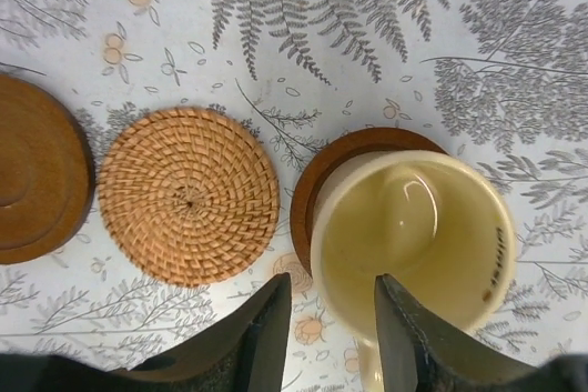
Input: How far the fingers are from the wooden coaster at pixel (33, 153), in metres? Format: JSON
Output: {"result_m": 0.207}
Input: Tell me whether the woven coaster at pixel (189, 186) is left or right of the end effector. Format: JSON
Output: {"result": "left"}
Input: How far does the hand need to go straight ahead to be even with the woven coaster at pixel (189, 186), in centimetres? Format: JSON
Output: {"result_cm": 10.3}
